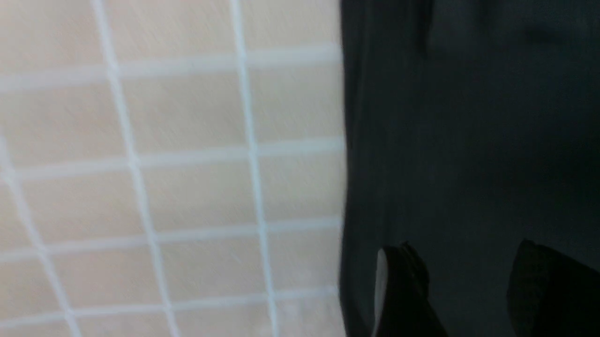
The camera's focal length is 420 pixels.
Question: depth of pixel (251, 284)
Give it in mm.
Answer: Roughly 197 millimetres

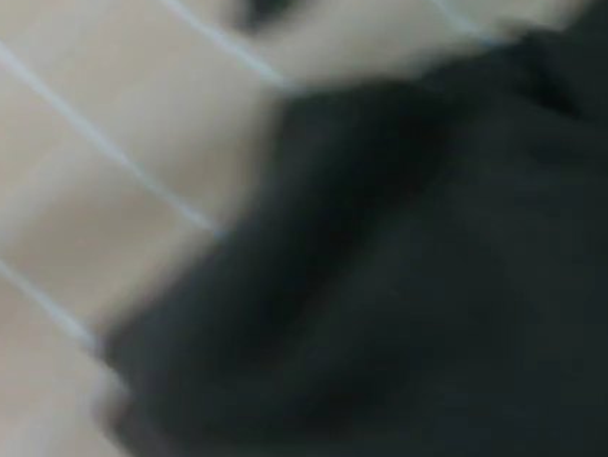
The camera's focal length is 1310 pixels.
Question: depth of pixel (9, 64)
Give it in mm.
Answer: Roughly 358 millimetres

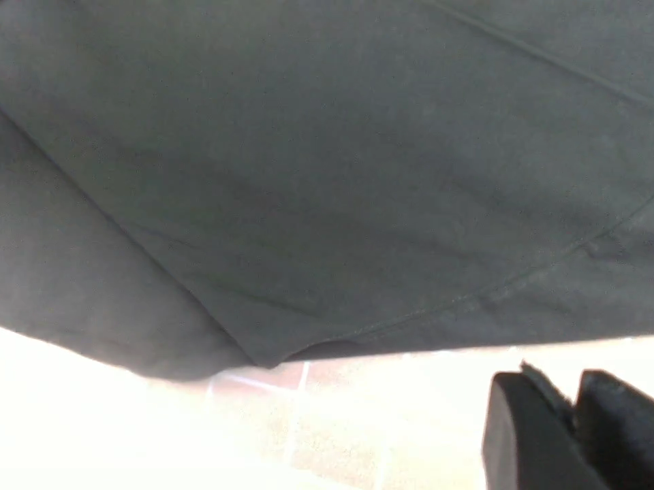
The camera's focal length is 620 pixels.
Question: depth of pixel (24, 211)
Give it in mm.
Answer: Roughly 347 millimetres

